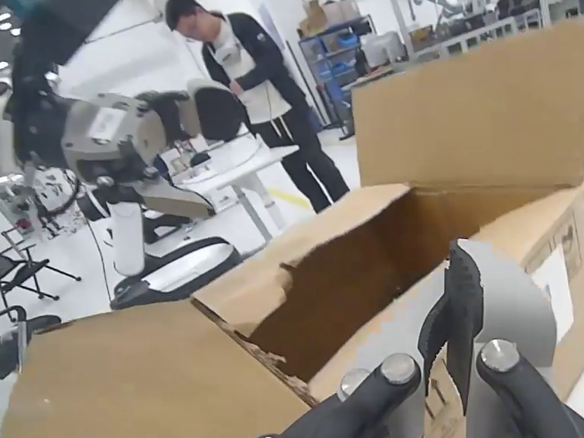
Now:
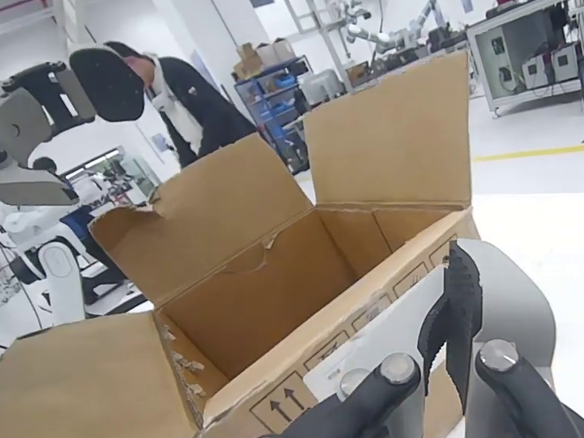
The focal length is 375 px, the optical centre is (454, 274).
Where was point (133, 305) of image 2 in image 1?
[190, 249]
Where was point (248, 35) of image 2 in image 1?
out of view
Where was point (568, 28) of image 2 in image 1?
out of view
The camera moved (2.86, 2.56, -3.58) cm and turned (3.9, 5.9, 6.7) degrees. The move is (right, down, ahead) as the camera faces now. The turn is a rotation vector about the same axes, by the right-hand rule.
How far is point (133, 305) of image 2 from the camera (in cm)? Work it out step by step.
Match in image 1: (190, 249)
Lens distortion: too large to triangulate
Estimated depth ≈ 203.0 cm
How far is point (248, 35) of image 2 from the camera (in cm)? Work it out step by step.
Match in image 1: out of view, so can't triangulate
Estimated depth ≈ 570.4 cm
